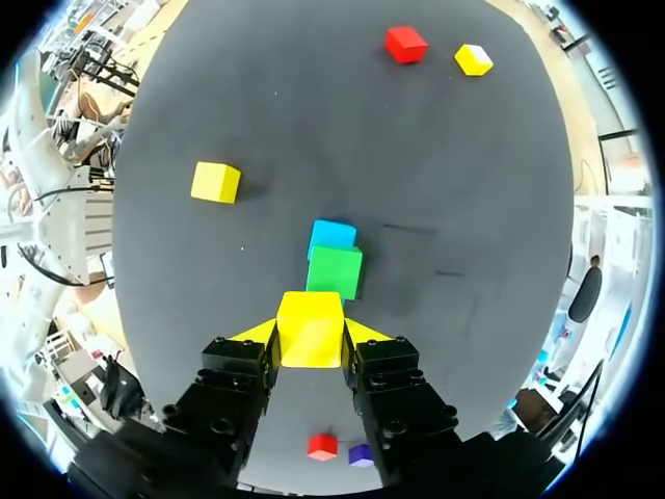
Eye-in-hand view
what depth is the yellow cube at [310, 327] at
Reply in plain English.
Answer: The range from the camera to the yellow cube at [310, 327] is 9.3 cm.
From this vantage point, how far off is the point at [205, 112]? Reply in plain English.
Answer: The point at [205, 112] sits 18.1 cm from the camera.
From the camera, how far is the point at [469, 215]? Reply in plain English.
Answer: The camera is separated from the point at [469, 215] by 17.2 cm.
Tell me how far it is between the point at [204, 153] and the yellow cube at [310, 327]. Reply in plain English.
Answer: The vector from the point at [204, 153] to the yellow cube at [310, 327] has a length of 19.1 cm.
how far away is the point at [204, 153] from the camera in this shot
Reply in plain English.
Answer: The point at [204, 153] sits 18.6 cm from the camera.
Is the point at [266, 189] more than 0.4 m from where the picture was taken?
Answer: no
